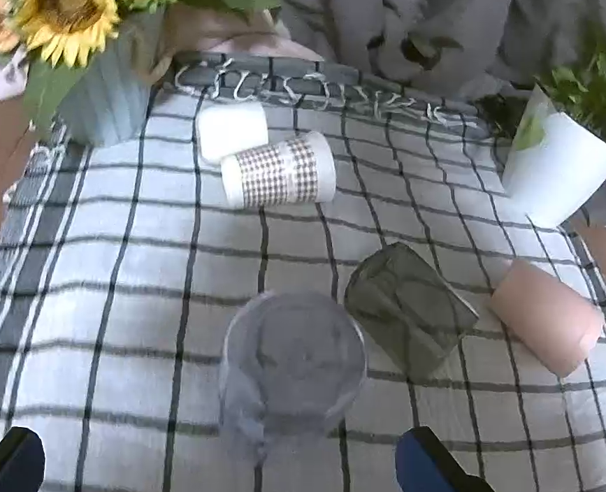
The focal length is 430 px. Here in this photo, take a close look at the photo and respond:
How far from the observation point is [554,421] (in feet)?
1.073

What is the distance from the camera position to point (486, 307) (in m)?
0.396

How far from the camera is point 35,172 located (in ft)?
1.292

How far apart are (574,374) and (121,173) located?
0.515 metres

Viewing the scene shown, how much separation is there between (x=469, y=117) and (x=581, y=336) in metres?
0.393

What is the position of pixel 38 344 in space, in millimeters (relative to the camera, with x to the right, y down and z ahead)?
(-196, 71, 271)

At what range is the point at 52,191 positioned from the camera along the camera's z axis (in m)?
0.378

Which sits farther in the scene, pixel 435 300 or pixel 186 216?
pixel 186 216

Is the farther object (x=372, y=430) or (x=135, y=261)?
(x=135, y=261)

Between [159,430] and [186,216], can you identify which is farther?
[186,216]

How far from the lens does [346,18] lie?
0.499 meters

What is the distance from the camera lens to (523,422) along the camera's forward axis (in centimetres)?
32.1

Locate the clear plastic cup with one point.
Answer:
[291, 370]

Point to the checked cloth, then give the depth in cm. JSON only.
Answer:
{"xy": [120, 282], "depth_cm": 32.3}

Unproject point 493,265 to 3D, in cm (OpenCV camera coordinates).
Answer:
(21.1, 1.5, 44.0)

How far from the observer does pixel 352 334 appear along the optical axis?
19.4cm

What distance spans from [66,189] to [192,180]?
0.130 metres

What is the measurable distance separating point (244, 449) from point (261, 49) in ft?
1.655

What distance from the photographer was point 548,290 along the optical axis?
13.64 inches
